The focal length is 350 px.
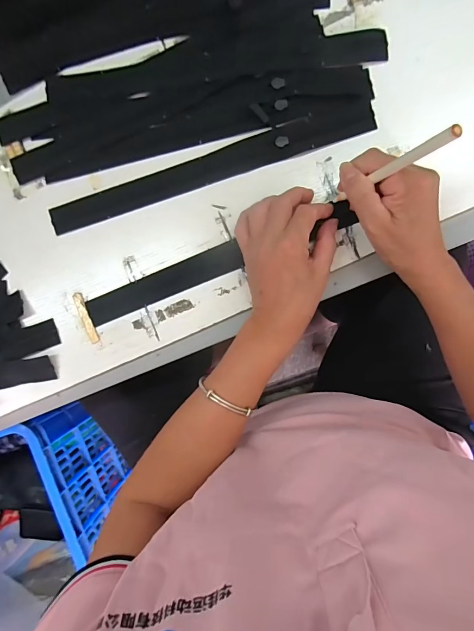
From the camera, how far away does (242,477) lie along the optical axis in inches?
11.59

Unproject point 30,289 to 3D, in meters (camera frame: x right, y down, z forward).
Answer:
(-0.235, -0.029, 0.401)

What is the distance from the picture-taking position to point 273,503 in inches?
10.03

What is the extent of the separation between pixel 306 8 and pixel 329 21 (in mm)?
26

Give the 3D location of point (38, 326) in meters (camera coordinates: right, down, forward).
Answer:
(-0.226, 0.012, 0.400)

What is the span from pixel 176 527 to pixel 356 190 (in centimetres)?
30.1

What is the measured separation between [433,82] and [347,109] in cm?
8.5

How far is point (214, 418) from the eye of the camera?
1.086ft

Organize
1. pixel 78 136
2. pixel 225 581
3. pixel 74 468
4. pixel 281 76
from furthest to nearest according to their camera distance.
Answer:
pixel 74 468, pixel 78 136, pixel 281 76, pixel 225 581

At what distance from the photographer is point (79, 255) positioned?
0.39 m

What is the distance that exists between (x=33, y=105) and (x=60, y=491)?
563 mm

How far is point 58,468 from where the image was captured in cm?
59.4

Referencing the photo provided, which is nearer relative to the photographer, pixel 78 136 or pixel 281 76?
pixel 281 76

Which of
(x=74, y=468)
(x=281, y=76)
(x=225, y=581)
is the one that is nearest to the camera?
(x=225, y=581)

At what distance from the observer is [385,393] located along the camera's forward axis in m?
0.50

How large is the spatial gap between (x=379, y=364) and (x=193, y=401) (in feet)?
0.94

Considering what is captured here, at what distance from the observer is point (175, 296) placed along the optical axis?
0.38m

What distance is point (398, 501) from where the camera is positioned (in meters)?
0.22

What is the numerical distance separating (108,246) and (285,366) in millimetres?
836

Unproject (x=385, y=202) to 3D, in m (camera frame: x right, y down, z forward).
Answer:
(0.126, -0.096, 0.299)

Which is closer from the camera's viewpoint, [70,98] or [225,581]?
[225,581]

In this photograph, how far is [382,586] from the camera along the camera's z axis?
0.574 ft

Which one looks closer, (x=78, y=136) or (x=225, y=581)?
(x=225, y=581)
